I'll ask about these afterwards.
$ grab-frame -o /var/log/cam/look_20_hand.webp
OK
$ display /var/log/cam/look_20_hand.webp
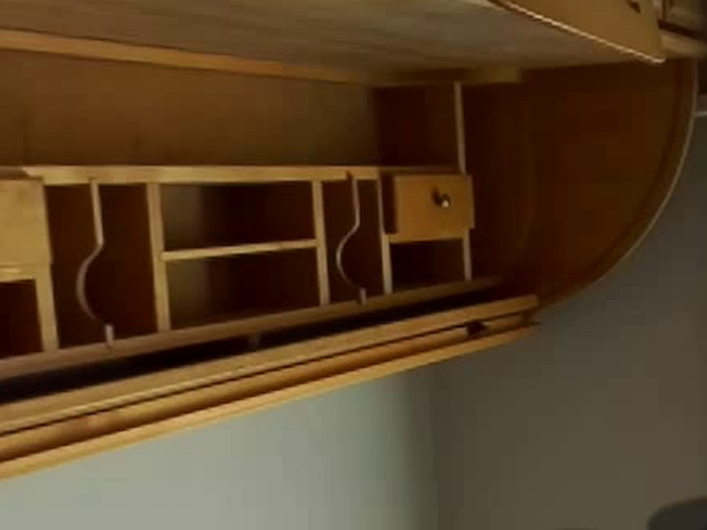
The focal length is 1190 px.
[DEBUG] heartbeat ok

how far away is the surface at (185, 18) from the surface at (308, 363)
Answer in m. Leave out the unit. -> 0.41
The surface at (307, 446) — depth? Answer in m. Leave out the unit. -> 1.76
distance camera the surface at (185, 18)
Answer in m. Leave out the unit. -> 1.20
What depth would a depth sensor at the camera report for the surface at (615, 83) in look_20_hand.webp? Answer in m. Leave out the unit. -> 1.65
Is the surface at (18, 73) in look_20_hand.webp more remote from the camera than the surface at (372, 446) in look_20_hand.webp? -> No.
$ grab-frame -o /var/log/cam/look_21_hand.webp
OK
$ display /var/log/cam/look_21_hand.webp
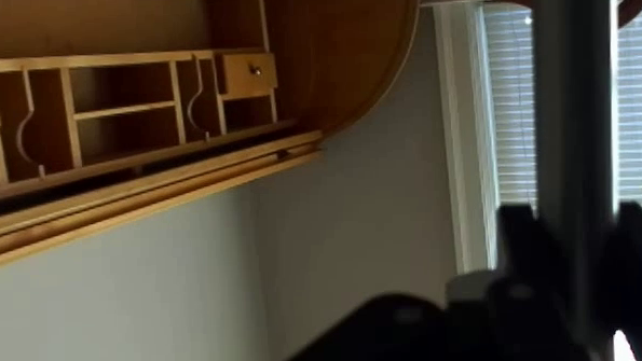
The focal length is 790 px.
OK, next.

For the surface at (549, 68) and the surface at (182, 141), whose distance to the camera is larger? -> surface at (182, 141)
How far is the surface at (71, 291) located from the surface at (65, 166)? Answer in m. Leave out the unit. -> 0.38
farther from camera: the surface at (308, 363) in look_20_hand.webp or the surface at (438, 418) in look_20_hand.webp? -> surface at (438, 418) in look_20_hand.webp
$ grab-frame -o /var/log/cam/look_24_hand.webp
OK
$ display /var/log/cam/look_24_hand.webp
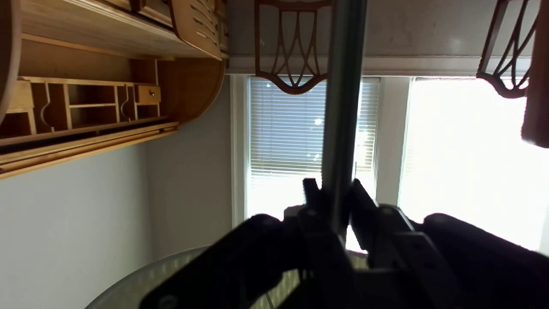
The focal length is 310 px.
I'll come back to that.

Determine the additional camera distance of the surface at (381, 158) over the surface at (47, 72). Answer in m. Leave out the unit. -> 0.46
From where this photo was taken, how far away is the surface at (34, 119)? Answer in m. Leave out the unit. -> 0.98
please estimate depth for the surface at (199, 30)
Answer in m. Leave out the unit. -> 1.00
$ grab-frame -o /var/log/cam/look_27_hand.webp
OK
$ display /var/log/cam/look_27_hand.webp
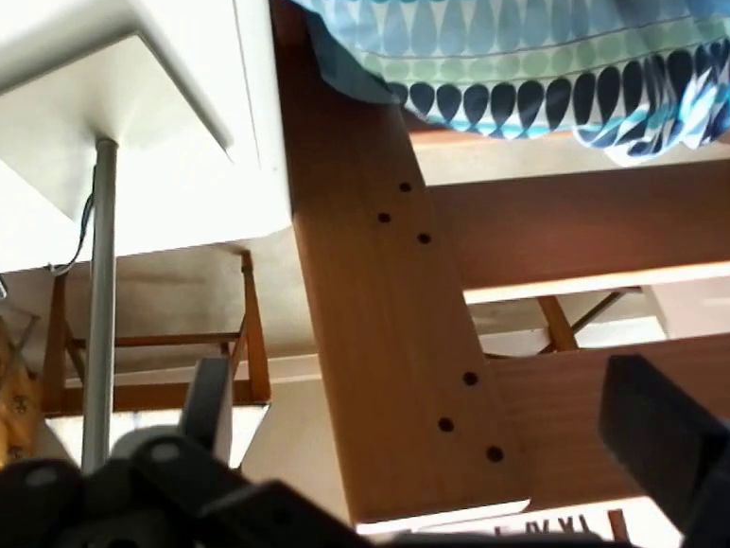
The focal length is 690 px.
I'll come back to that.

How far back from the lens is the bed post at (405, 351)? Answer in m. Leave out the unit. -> 0.56
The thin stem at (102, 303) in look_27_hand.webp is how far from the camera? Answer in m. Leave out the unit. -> 0.43
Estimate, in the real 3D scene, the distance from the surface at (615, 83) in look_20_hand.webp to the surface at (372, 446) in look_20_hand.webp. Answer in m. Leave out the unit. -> 0.67
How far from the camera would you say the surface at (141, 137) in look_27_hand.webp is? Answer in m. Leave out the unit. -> 0.53
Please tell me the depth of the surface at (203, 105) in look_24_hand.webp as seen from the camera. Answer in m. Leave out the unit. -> 1.67
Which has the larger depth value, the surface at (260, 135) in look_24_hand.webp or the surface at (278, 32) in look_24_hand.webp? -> surface at (260, 135) in look_24_hand.webp
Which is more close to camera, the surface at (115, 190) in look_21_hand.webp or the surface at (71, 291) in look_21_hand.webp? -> surface at (115, 190) in look_21_hand.webp
